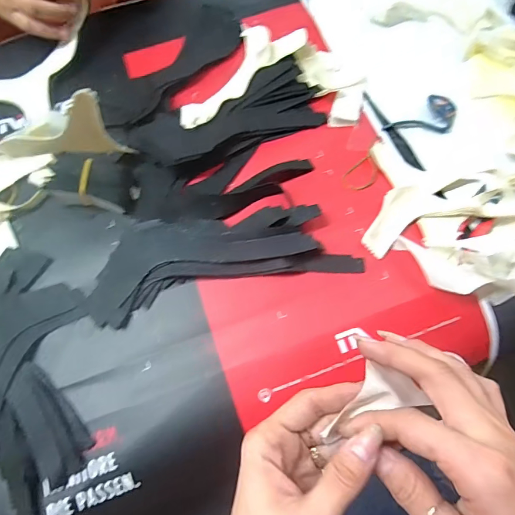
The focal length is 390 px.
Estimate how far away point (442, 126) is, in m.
0.393
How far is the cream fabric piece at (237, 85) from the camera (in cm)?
40.7
